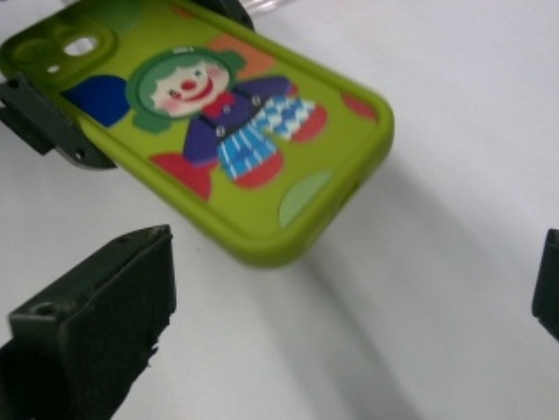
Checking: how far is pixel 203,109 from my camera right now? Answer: ~13.7 cm
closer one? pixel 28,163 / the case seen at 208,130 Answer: the case seen at 208,130
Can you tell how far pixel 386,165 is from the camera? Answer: ~21.3 cm
